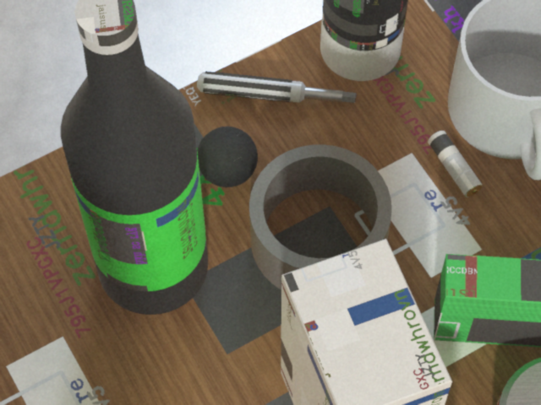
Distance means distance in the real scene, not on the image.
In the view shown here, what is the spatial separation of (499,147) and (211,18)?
1.08 meters

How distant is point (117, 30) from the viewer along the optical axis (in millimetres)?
685

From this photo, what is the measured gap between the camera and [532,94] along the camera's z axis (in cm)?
101.5

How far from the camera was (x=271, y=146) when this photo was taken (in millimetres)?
1000

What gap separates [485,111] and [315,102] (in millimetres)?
131

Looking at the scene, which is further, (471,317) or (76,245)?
(76,245)

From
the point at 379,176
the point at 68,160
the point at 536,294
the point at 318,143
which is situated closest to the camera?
the point at 68,160

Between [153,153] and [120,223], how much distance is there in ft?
0.23

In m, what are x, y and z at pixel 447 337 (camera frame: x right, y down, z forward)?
(0.117, 0.089, 0.924)

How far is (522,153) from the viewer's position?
0.97 m

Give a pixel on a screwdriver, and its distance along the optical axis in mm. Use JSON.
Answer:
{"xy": [266, 88], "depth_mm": 1005}

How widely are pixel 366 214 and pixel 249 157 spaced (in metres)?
0.09

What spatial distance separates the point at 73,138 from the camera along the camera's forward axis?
0.77m

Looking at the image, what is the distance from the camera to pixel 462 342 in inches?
36.65

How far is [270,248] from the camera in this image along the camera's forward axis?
0.91 metres

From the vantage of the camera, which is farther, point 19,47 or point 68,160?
point 19,47

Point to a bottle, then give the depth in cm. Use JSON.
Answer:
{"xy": [134, 167], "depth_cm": 76.8}

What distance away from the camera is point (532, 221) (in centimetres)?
97.2

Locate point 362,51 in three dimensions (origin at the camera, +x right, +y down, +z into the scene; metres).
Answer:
(0.065, -0.107, 0.991)
